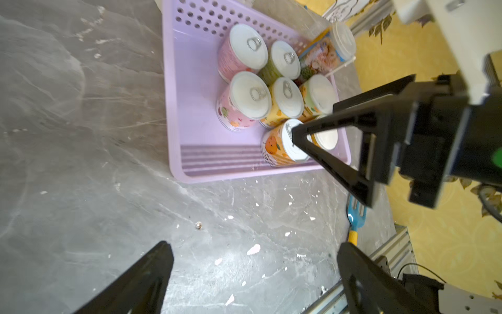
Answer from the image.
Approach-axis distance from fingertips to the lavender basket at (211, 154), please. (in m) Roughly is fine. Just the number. 0.19
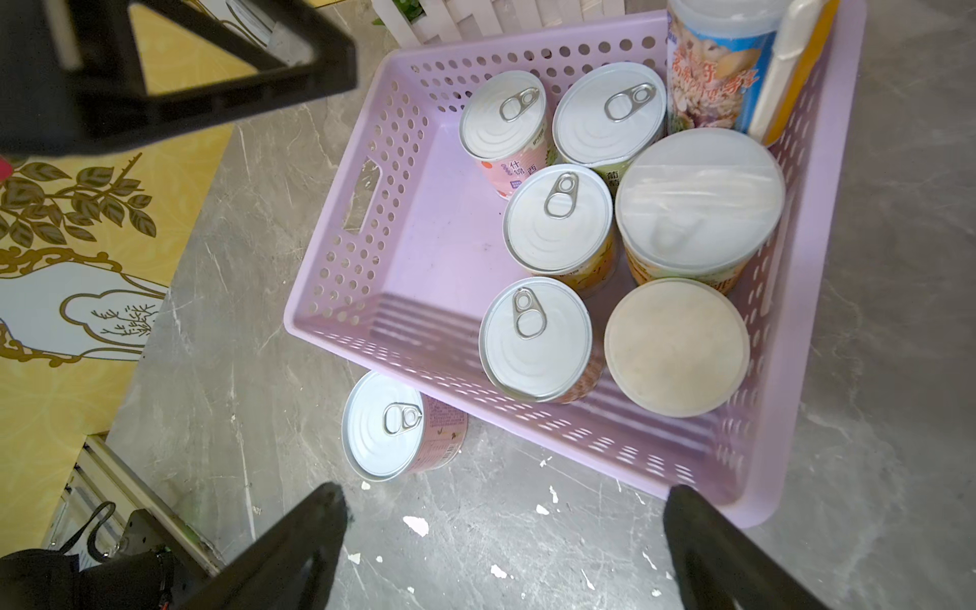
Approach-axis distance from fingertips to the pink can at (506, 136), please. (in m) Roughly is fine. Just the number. 0.24
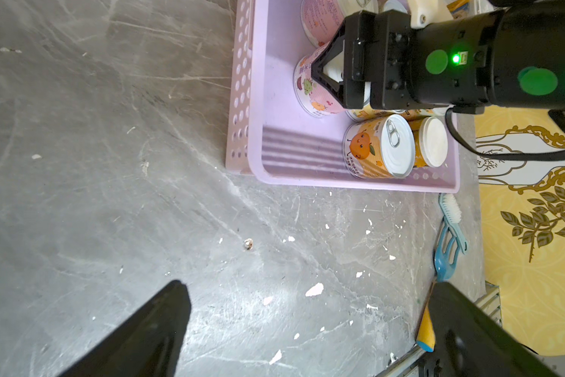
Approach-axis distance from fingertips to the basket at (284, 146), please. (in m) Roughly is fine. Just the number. 0.20
